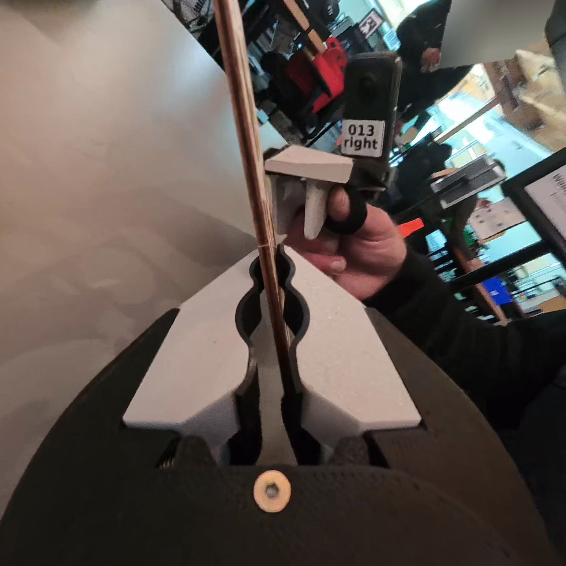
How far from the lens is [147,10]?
359 millimetres

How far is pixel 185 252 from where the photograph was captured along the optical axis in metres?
0.215

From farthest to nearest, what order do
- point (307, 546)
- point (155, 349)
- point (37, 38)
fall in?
point (37, 38) → point (155, 349) → point (307, 546)

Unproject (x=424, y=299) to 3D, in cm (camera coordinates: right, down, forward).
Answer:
(14.8, 1.6, 32.3)

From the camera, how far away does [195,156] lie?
0.931ft

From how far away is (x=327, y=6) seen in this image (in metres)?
1.295

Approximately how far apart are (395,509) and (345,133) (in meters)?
0.296

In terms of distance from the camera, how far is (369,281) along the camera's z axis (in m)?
0.295

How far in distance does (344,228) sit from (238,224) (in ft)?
0.358

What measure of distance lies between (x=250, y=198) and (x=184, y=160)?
0.698ft

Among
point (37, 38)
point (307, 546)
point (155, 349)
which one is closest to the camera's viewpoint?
point (307, 546)

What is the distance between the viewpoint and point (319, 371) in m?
0.074

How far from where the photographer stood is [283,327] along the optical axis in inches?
4.69

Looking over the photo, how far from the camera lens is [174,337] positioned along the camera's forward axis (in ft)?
0.273

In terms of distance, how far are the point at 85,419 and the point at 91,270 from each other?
0.118 m

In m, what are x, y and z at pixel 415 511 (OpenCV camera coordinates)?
(0.020, 0.035, 0.048)

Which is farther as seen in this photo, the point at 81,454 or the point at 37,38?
the point at 37,38

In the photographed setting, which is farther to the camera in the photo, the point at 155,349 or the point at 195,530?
the point at 155,349

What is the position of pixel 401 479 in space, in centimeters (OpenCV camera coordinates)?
(2.0, 3.3, 5.1)

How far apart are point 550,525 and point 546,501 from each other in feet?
0.050

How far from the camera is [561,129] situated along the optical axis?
16.208 ft
